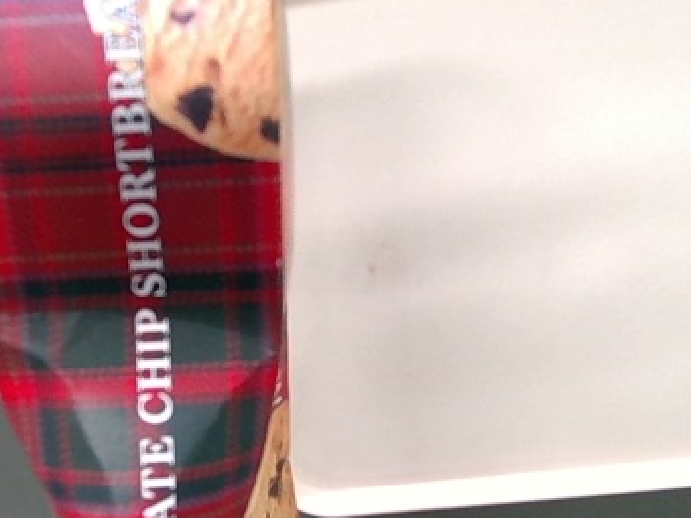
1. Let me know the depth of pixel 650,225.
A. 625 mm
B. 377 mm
B
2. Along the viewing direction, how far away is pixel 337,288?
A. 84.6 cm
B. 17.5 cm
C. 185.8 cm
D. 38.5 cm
D
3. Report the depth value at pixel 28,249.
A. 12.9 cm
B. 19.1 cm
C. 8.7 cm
C
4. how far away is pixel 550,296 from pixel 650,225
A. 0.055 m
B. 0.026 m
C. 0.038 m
A
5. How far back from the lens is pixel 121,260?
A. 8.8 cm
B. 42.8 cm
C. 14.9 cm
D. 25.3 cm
A
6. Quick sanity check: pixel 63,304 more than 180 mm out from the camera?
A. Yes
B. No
B
